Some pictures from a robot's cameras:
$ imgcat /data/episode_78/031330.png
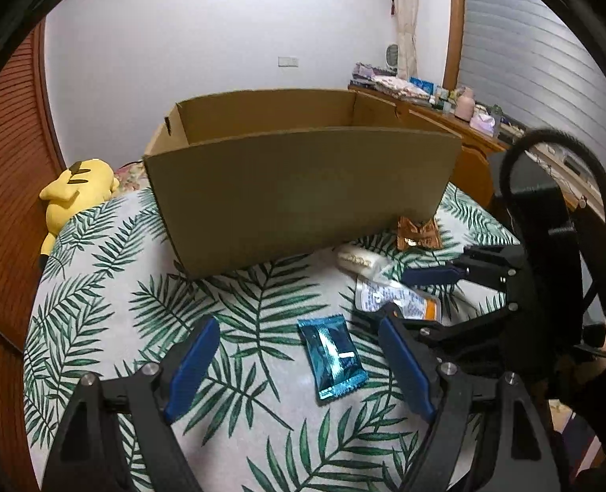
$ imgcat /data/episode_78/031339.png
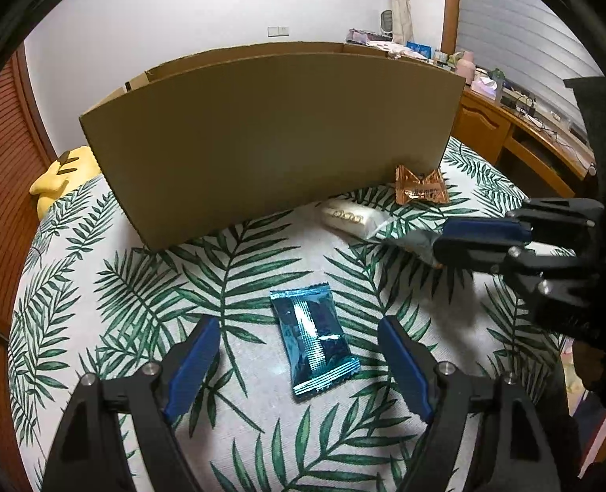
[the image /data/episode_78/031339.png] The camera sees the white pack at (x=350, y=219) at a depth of 17 cm.
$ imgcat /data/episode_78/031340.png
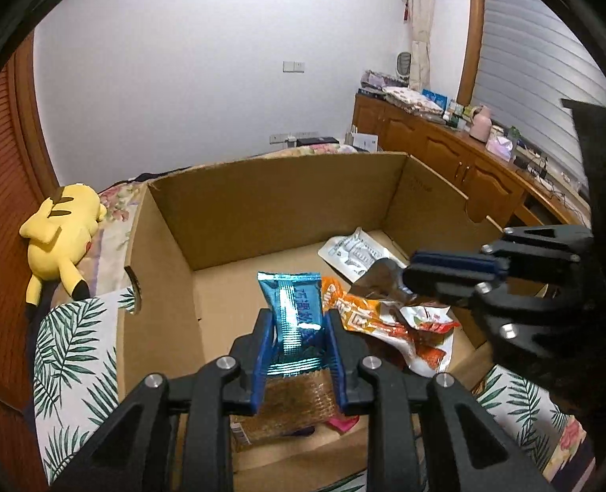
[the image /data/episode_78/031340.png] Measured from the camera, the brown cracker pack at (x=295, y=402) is 14 cm away.
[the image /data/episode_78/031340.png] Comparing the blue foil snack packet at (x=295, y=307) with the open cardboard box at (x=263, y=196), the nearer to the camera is the blue foil snack packet.
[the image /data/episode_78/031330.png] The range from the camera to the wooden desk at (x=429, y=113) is 125 cm.
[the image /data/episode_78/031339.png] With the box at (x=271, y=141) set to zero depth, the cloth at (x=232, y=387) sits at -3 cm.
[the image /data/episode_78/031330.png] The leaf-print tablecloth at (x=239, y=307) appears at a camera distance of 19 cm.
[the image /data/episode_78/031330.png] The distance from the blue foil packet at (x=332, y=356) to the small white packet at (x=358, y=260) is 9 cm.
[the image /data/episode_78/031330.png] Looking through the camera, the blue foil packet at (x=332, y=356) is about 15 cm away.
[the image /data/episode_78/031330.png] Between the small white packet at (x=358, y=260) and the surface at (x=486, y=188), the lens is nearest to the small white packet at (x=358, y=260).
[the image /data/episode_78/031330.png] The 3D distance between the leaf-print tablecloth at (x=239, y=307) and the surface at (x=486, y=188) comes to 143 cm.
